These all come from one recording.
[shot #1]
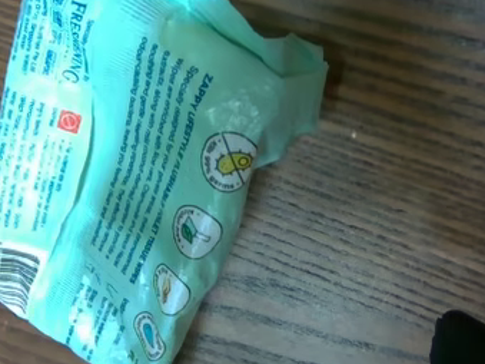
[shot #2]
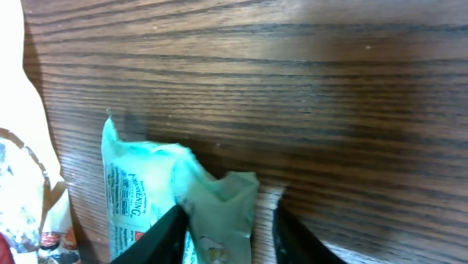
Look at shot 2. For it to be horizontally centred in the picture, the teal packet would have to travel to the right.
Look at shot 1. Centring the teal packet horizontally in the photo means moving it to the right.
